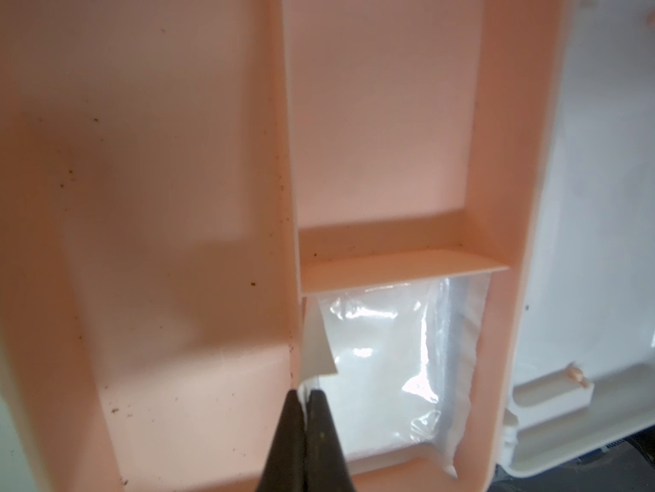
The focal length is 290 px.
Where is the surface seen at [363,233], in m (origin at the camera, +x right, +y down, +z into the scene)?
(0.013, -0.004, 0.107)

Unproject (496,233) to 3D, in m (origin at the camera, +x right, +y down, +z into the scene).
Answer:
(0.060, -0.004, 0.107)

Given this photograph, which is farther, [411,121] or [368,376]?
[368,376]

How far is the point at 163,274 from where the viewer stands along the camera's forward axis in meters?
0.095

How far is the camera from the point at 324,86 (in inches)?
3.55

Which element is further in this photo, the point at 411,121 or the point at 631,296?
the point at 631,296

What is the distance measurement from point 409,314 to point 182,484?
4.63 inches

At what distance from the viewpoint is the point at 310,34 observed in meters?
0.085

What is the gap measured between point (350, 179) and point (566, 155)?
0.331ft

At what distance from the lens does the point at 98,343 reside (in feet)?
0.312

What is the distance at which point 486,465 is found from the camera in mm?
126

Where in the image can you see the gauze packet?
(378, 364)

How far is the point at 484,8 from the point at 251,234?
0.102 meters

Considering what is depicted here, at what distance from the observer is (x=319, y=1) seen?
8.3cm

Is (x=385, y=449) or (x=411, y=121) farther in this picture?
(x=385, y=449)

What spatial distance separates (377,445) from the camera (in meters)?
0.138

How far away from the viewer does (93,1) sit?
2.75 inches

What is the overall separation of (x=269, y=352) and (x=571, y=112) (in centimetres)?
15.3
